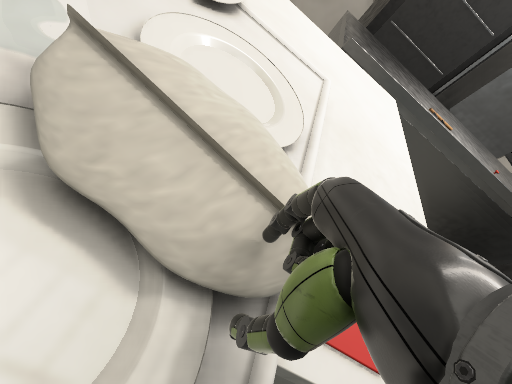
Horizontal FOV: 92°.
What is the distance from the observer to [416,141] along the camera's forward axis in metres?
1.549

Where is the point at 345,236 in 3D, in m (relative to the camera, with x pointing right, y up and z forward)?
(0.036, -0.018, 0.098)

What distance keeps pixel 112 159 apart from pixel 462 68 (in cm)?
309.8

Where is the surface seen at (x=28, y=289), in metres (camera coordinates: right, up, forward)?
(-0.142, -0.061, 0.154)

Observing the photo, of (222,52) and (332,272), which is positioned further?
(222,52)

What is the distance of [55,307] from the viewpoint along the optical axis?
15.6 centimetres

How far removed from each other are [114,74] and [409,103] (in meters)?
1.575

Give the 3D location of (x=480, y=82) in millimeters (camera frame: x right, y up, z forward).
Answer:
(2127, 1038, 2330)

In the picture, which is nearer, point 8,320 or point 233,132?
point 8,320

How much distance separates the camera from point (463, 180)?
1640mm

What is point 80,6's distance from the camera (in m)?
0.313

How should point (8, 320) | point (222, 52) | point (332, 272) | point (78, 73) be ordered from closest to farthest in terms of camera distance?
point (332, 272)
point (8, 320)
point (78, 73)
point (222, 52)

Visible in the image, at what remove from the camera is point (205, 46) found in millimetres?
414

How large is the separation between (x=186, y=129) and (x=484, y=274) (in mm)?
229

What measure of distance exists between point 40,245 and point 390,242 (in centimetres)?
21.2

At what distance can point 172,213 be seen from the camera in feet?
0.638

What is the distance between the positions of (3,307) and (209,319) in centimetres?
12.5

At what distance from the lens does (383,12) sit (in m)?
2.151

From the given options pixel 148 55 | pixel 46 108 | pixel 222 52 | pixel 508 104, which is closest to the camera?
pixel 46 108

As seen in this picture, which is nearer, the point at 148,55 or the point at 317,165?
the point at 148,55

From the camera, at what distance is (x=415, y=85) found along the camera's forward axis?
200.4cm

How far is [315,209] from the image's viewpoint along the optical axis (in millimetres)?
127

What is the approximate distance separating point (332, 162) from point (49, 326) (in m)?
0.494
